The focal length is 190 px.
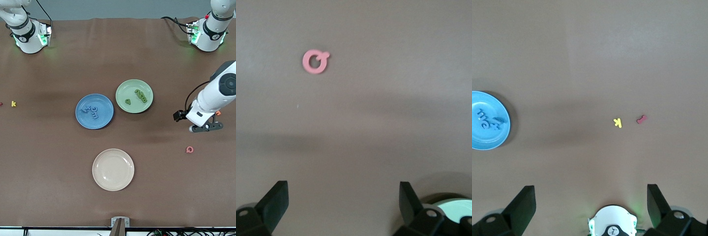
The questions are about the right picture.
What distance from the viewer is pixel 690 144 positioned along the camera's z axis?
0.652 metres

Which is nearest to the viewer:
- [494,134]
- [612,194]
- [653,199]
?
[653,199]

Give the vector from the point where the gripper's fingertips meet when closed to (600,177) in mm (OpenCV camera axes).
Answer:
(39, 160, 536)

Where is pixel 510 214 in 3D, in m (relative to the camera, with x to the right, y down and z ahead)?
(-0.047, 0.058, 0.116)

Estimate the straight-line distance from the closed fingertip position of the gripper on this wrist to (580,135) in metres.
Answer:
0.498

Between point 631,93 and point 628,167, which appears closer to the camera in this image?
point 631,93

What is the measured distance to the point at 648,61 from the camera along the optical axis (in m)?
0.589

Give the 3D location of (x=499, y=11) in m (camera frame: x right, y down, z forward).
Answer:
(-0.266, -0.315, 0.577)

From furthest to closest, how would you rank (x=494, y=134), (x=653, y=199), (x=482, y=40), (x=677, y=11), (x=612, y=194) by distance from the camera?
(x=612, y=194)
(x=494, y=134)
(x=482, y=40)
(x=677, y=11)
(x=653, y=199)

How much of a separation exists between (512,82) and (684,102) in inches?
22.28

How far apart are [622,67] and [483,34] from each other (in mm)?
436

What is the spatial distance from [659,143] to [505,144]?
54.1 cm

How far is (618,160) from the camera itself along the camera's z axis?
26.74 inches

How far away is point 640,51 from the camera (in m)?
0.583

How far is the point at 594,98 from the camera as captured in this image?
0.628m

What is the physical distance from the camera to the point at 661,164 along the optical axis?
67.5cm

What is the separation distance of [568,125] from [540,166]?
19.0cm

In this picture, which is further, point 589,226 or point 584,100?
point 589,226

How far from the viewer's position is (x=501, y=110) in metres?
0.642

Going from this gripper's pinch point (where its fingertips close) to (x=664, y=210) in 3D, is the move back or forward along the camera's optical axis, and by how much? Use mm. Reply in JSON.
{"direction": "back", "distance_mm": 54}

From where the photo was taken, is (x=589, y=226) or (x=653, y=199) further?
(x=589, y=226)

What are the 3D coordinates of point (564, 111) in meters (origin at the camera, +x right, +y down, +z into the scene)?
(-0.085, -0.022, 0.643)

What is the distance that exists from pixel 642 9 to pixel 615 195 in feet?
2.108

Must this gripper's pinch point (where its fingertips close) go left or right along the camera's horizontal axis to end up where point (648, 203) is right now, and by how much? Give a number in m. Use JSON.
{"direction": "right", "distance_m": 0.043}

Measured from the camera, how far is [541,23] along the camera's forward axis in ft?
1.899

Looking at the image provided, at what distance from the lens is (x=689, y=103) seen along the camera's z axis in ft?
2.019

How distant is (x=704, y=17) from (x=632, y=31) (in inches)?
8.76
